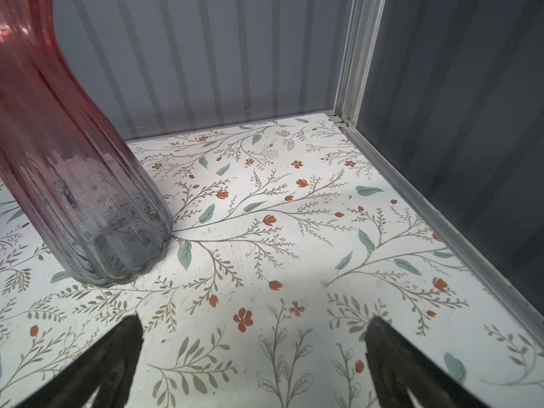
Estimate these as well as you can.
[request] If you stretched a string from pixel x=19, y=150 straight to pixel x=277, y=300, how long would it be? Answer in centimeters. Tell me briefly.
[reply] Around 21.1 cm, point to point.
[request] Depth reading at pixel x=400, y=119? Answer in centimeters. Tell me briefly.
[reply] Roughly 36.7 cm.
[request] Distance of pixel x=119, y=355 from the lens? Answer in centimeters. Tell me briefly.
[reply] Around 7.7 cm.
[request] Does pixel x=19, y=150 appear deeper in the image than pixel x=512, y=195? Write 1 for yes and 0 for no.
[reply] 0
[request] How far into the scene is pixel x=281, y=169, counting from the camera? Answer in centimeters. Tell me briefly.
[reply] 33.1 cm.
